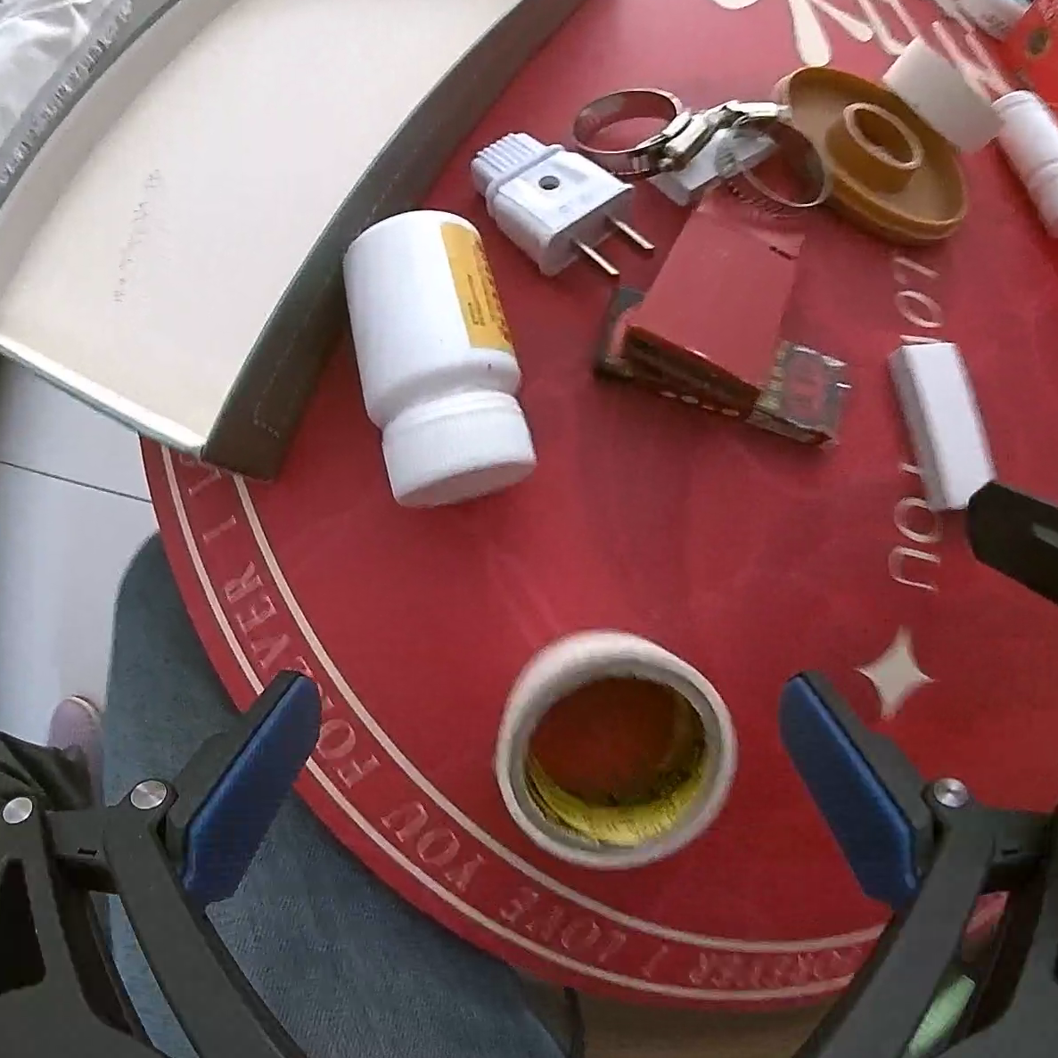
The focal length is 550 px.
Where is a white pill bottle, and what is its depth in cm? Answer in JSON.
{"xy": [434, 357], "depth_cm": 14.2}
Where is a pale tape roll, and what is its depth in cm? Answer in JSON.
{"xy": [614, 749], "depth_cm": 17.3}
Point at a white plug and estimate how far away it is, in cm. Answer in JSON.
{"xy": [554, 202], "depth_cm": 17.3}
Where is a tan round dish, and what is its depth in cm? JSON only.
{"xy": [873, 154], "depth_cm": 16.4}
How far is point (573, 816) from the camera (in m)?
0.151
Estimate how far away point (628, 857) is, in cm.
13.4
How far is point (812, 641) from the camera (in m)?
0.178
